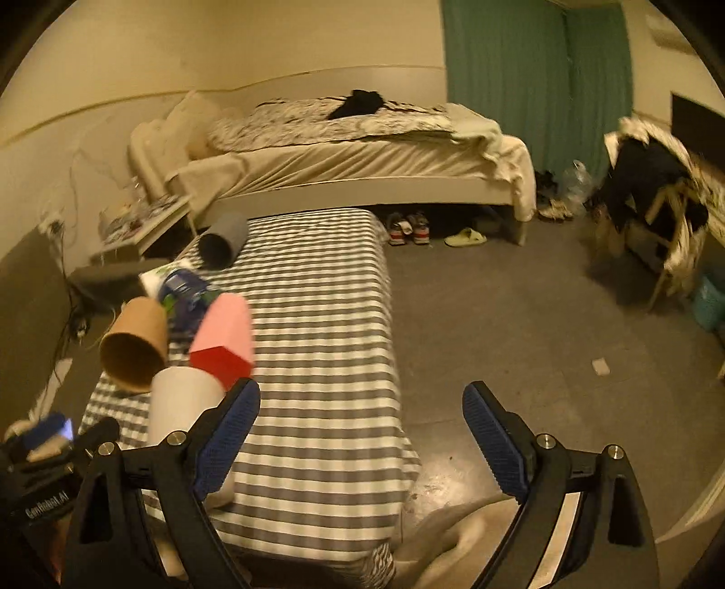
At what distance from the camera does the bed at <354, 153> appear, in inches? 45.4
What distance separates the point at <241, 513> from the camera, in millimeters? 157
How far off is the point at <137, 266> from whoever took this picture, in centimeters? 66.0
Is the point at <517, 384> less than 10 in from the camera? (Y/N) N
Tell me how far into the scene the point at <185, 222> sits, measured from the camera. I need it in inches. 47.1
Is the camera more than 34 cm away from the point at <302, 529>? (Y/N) N
